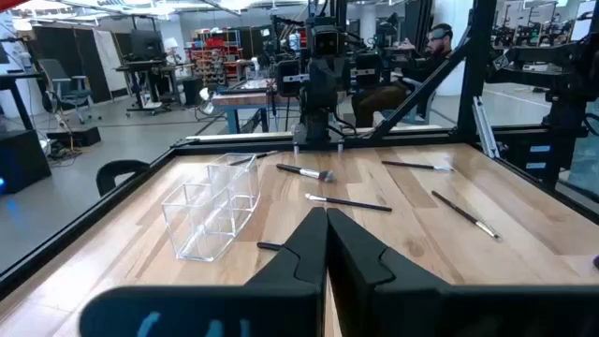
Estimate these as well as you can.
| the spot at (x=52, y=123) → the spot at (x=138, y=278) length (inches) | 181.4 |
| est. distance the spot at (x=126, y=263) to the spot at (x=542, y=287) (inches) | 17.1 |
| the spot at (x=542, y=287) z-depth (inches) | 1.4 |
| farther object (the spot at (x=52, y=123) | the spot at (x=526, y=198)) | spot at (x=52, y=123) |
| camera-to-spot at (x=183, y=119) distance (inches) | 170.4 |
